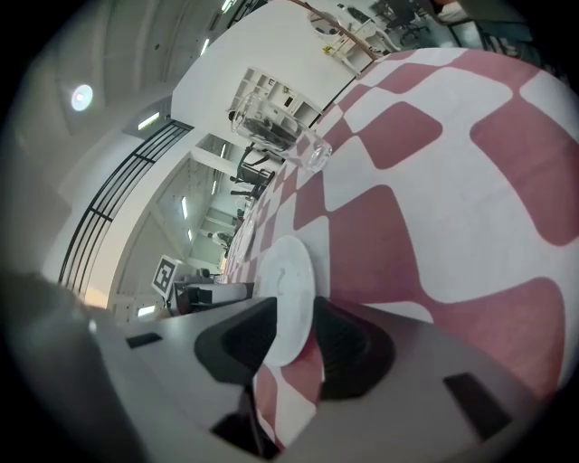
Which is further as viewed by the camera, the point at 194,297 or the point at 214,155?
the point at 214,155

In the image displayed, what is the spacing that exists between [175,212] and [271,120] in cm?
511.3

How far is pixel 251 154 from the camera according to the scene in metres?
2.429

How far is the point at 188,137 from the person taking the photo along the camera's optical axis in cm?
253.8

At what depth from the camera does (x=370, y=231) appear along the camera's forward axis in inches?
3.56

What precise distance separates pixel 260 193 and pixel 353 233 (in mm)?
2425

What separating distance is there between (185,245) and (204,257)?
94.8cm

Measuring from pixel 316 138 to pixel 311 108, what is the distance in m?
3.466

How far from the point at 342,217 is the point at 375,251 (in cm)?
4.7

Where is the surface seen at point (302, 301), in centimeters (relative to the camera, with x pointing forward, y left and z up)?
(11.7, -0.6, -6.5)

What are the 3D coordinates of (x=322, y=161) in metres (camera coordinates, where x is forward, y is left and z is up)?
(0.175, -0.037, 0.097)

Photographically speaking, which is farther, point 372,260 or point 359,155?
point 359,155

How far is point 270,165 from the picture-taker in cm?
255.6

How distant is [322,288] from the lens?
10.9 cm

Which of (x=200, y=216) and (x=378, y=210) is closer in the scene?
(x=378, y=210)

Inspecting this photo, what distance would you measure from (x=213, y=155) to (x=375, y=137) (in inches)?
150.83

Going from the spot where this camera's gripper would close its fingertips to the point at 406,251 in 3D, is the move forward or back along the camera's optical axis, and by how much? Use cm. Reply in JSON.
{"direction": "back", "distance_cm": 4.2}

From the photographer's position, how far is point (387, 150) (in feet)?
0.309

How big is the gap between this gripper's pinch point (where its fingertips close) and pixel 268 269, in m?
0.101

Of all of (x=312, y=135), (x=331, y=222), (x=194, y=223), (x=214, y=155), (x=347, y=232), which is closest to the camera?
(x=347, y=232)

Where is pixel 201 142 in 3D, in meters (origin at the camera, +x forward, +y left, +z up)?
(2.818, 2.496, 2.354)

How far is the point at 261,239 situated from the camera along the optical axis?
0.322m

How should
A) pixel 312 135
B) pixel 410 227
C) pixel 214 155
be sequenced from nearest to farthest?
pixel 410 227, pixel 312 135, pixel 214 155

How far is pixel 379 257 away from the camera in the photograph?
0.078 metres

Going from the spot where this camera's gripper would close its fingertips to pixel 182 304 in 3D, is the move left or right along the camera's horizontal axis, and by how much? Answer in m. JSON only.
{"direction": "left", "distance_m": 0.163}

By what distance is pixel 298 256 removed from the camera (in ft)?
0.470

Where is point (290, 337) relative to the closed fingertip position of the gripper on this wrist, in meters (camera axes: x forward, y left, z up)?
(0.003, -0.003, -0.048)
